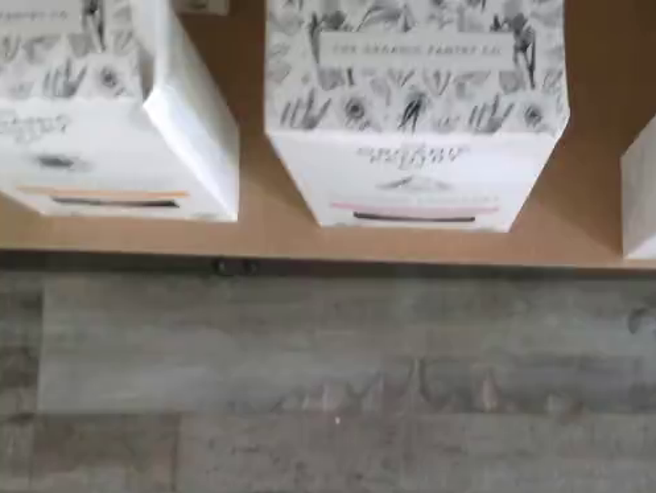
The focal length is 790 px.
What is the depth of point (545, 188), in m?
0.501
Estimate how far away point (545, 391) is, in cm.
55.9
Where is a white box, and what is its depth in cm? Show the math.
Position in the image: (419, 113)
Endpoints: (267, 115), (568, 115)
Span in the image = 568 - 267 = 301 px
True span ≈ 12.0 cm
Depth = focal length * true span / span in the image = 790 * 12.0 / 301 = 31.5 cm
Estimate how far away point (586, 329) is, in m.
0.566
